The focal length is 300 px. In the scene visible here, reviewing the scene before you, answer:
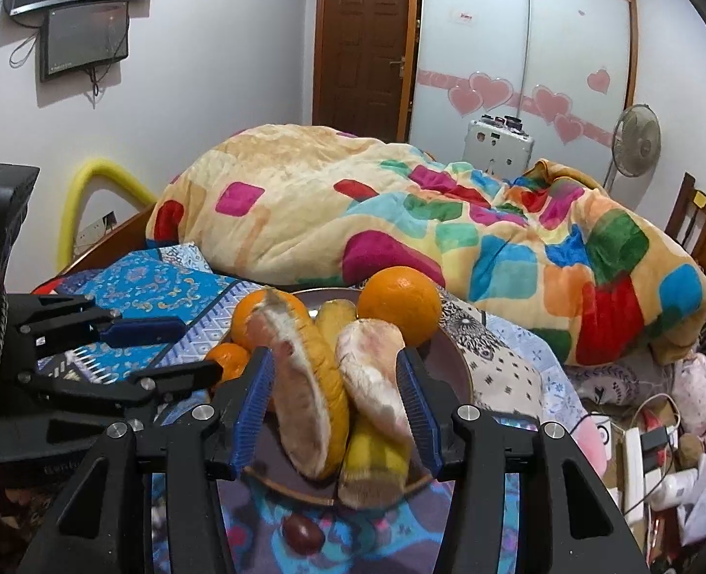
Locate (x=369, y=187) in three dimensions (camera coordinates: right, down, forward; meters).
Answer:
(0.037, -0.213, 0.628)

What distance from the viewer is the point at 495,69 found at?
134.4 centimetres

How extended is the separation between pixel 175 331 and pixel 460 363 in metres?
0.209

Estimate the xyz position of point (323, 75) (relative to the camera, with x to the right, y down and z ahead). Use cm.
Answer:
(-23.1, -187.3, 220.2)

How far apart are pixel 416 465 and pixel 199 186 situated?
68.6 cm

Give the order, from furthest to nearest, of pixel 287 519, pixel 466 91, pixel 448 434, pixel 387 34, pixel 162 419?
pixel 387 34, pixel 466 91, pixel 162 419, pixel 287 519, pixel 448 434

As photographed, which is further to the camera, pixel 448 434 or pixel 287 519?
pixel 287 519

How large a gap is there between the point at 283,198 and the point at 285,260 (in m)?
0.146

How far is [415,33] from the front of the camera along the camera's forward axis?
133.7 cm

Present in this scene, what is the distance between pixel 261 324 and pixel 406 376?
105mm

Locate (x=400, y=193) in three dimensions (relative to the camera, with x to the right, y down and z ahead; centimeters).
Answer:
(9.6, -18.4, 57.5)

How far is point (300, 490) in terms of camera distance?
139 mm

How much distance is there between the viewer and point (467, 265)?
45.0cm

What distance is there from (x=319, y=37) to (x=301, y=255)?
8.588 feet

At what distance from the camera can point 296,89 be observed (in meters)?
2.228

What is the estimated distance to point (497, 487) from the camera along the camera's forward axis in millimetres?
51

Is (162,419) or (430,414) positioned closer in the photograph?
(430,414)

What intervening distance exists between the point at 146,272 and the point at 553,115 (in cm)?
212.7

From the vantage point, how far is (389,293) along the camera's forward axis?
0.221 metres

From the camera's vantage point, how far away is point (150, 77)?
91.2cm

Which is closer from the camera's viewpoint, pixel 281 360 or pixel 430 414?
pixel 430 414

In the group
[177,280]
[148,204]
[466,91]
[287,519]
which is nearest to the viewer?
[287,519]

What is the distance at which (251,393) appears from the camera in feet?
0.280
